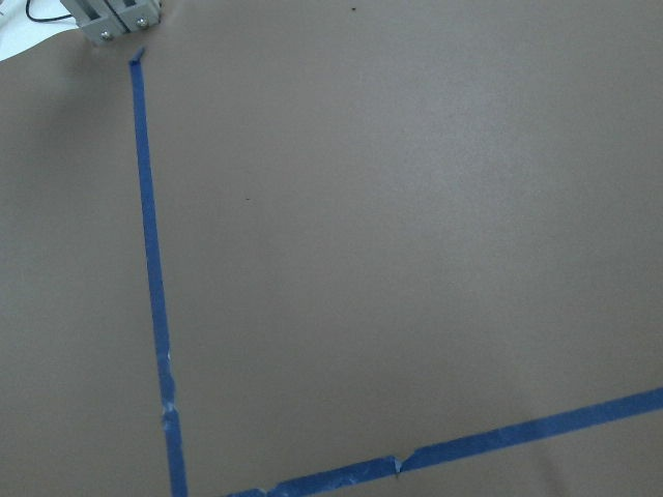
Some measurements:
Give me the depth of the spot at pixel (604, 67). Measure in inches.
12.6 in

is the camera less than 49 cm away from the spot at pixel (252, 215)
yes

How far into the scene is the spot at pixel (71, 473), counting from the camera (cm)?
29.2 cm

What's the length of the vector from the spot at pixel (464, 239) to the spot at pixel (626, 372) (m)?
0.112 m

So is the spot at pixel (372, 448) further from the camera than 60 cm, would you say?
no

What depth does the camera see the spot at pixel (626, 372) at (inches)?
10.0 in

